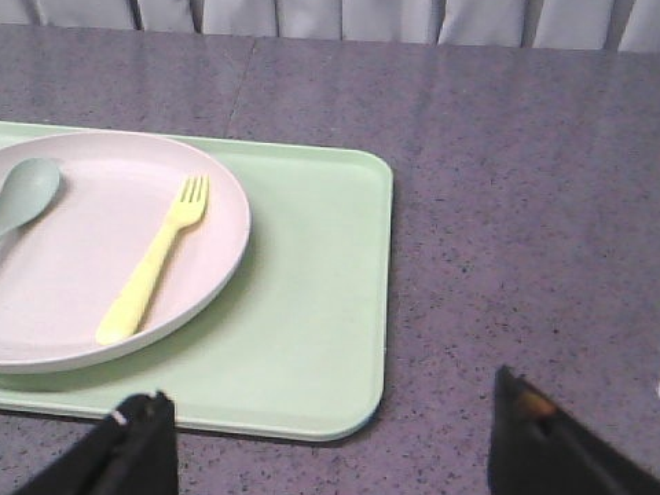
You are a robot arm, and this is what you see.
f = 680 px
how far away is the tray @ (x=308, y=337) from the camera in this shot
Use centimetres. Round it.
Looks like 40cm.
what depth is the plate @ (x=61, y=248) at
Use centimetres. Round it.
The plate @ (x=61, y=248) sits about 45cm away.
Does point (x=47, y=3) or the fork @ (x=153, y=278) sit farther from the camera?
Point (x=47, y=3) sits farther back.
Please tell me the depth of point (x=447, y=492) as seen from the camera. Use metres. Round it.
Approximately 0.33m.
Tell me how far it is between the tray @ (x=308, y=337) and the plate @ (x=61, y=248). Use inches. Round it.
Close to 7in.
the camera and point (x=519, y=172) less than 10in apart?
no
